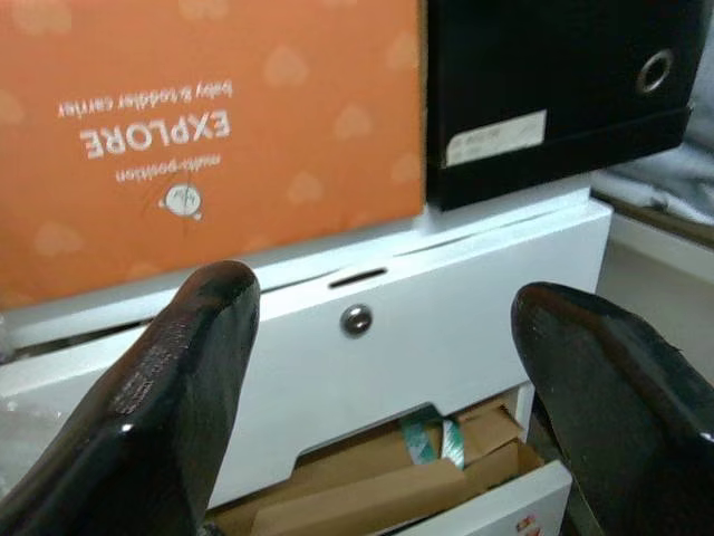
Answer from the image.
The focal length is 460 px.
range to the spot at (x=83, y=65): 20.9 centimeters
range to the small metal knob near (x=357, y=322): 31.1 centimeters
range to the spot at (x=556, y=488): 48.3 centimeters
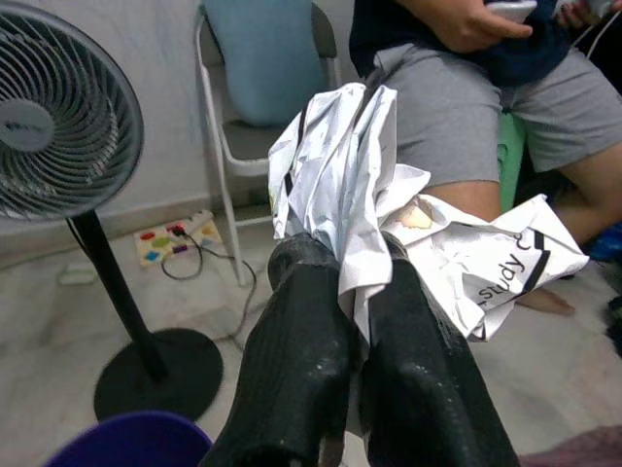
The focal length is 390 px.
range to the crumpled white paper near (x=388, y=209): 10.2 centimeters
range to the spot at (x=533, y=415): 85.8 centimeters
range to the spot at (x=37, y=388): 92.3 centimeters
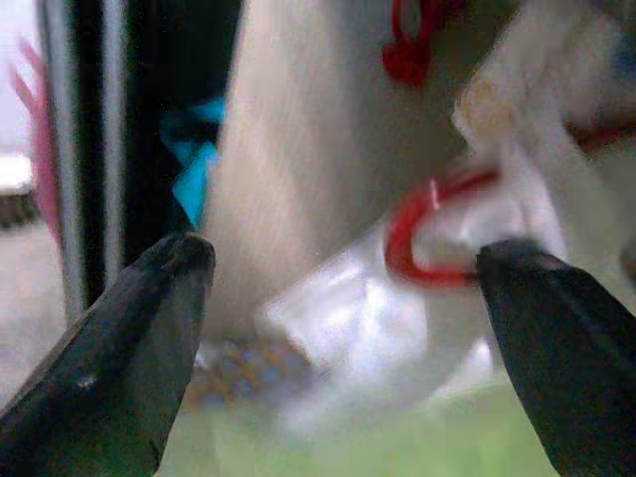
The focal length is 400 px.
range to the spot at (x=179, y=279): 7.6 centimeters
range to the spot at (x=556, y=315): 7.2 centimeters
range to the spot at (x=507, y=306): 8.9 centimeters
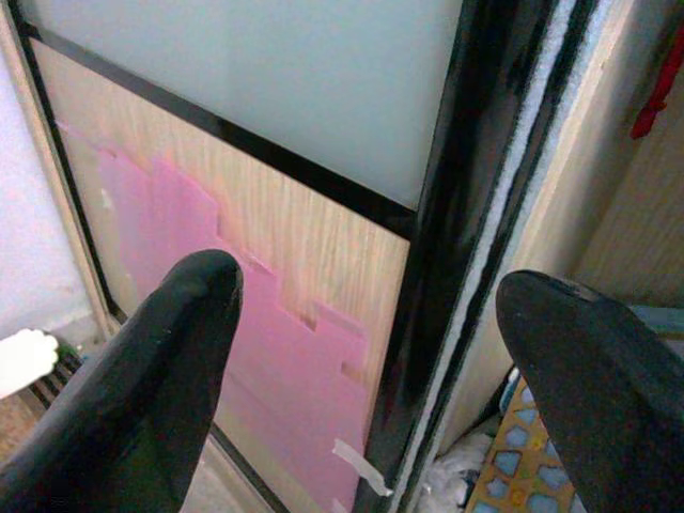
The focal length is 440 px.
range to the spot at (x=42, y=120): 75.3 centimeters
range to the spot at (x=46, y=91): 70.8 centimeters
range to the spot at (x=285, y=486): 63.0 centimeters
